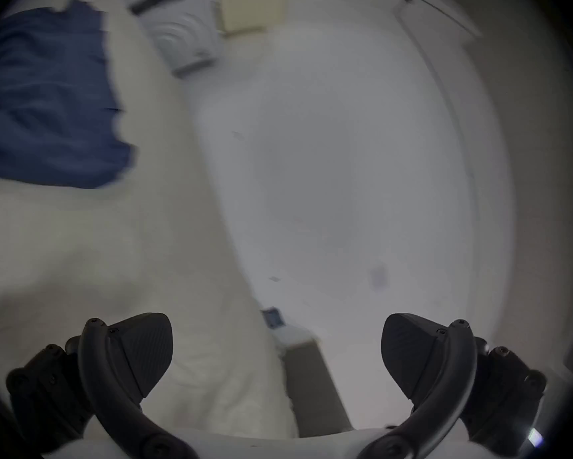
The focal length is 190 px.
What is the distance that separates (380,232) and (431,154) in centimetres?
89.9

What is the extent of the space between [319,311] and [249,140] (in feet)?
4.26

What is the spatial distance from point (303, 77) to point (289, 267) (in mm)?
1380

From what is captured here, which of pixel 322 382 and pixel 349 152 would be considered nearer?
pixel 322 382

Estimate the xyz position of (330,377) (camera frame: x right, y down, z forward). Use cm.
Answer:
(29.0, 93.3, 94.9)

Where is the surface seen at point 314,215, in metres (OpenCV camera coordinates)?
(0.186, -0.091, 1.240)

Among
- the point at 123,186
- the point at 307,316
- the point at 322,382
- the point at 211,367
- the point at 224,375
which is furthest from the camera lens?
the point at 307,316

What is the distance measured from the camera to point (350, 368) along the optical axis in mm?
1468

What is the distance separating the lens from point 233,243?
1.03 m

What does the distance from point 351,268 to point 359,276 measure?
10.4cm

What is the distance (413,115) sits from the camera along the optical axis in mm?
1223

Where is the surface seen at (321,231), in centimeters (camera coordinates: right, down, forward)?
(23.3, 1.4, 125.9)

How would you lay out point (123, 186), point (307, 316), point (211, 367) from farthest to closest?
point (307, 316)
point (211, 367)
point (123, 186)

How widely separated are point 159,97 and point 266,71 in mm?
1045

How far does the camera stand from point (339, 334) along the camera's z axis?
4.561ft

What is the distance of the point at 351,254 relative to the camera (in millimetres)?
1306

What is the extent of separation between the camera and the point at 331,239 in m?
1.27

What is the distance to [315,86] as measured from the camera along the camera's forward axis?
1.11 meters

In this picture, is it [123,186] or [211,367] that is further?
[211,367]

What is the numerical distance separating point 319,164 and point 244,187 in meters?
0.51

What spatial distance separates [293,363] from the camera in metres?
1.13

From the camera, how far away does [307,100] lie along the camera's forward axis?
1120mm

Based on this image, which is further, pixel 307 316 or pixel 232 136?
pixel 307 316
